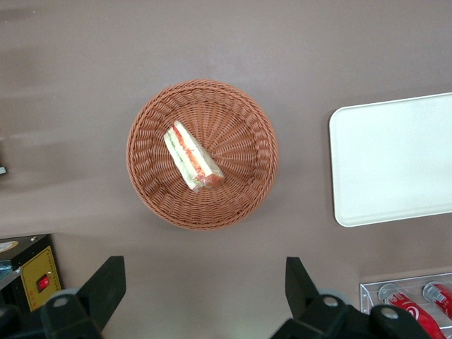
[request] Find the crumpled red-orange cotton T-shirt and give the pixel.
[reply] Not in view.
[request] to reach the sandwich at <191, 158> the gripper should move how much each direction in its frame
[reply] Left 2.0 inches, up 1.0 inches, forward 12.9 inches.
